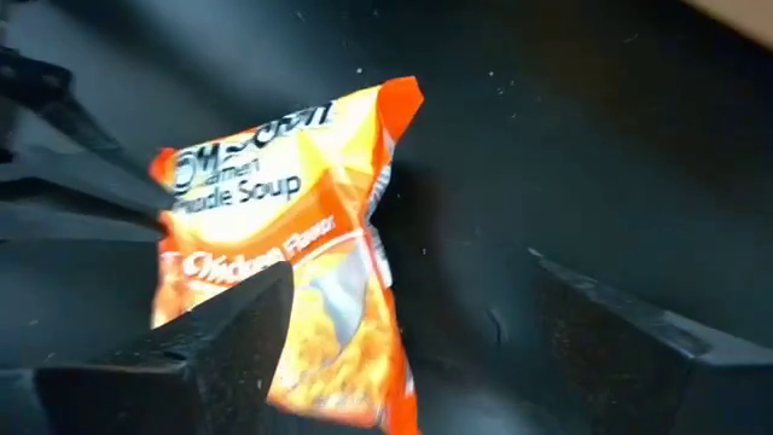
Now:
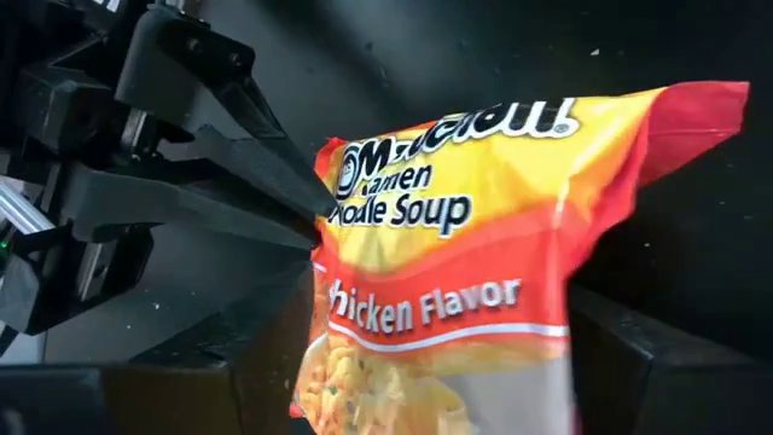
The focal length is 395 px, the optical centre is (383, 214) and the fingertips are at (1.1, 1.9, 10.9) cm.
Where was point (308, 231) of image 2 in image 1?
[154, 225]
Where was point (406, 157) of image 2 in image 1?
[237, 154]
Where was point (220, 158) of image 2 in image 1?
[49, 174]
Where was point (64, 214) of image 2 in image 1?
out of view
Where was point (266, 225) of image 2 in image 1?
[111, 225]
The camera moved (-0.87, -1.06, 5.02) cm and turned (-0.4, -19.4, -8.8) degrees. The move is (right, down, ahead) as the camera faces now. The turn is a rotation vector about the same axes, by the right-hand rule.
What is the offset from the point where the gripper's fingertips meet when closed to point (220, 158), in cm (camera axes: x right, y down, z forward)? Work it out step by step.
Same point in image 1: (49, 174)
Lens distortion: small, but there's too little parallax to triangulate reliably
Depth ≈ 13.8 cm
Right of the camera = (x - centre x) × depth / focal length = (220 - 383) × 13.8 / 395 = -5.7 cm
Down from the camera = (y - centre y) × depth / focal length = (158 - 214) × 13.8 / 395 = -2.0 cm
From the fingertips = (right, down, depth) - fingertips = (-5.7, -2.0, 13.8) - (1.1, 1.9, 10.9) = (-6.8, -3.9, 2.9) cm
Would the fingertips close on that exact spot? no
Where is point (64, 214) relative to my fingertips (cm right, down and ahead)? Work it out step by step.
Same point in image 1: out of view, so can't triangulate
Depth ≈ 14.1 cm
Right of the camera ≈ -11.6 cm
Down from the camera ≈ 0.0 cm
From the fingertips = (right, down, depth) - fingertips = (-11.6, 0.0, 14.1) - (1.1, 1.9, 10.9) = (-12.7, -1.9, 3.2) cm
Would the fingertips close on that exact spot? no
